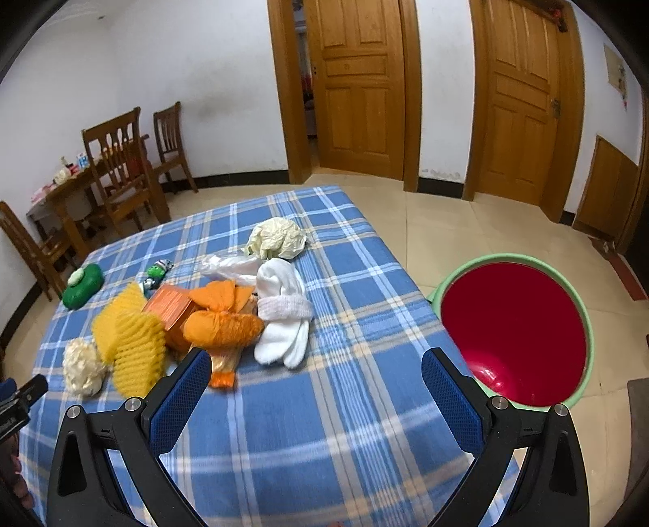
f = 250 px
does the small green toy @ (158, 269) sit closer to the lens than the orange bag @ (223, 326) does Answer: Nope.
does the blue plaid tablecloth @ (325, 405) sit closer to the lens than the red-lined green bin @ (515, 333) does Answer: Yep.
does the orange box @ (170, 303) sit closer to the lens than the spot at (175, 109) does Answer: Yep.
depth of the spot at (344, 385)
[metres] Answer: Looks like 0.170 m.
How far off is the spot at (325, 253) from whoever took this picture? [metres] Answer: The spot at (325, 253) sits about 0.288 m away.
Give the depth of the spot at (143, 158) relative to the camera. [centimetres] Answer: It's 111.9 cm away.
